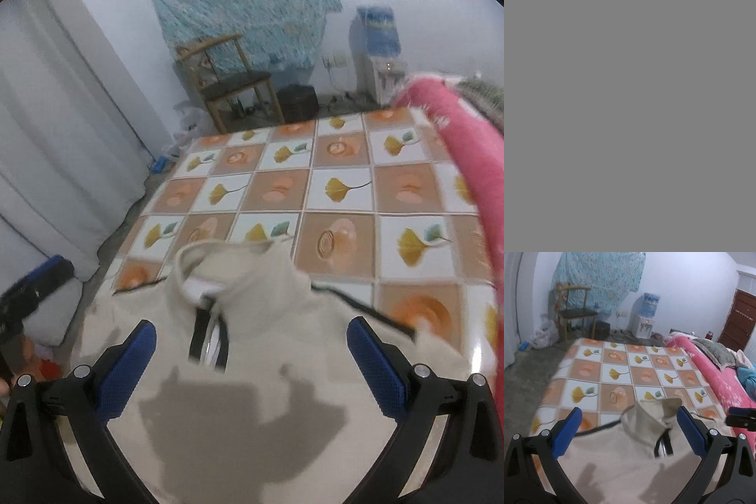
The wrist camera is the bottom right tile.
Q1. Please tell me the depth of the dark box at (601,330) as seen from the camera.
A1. 55.5 in

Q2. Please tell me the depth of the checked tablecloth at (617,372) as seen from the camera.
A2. 15.3 in

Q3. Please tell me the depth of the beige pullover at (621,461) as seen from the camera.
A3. 7.2 in

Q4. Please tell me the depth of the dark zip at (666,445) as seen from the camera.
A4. 8.8 in

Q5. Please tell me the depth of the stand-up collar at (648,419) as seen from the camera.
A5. 8.7 in

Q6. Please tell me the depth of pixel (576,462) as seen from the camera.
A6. 6.1 in

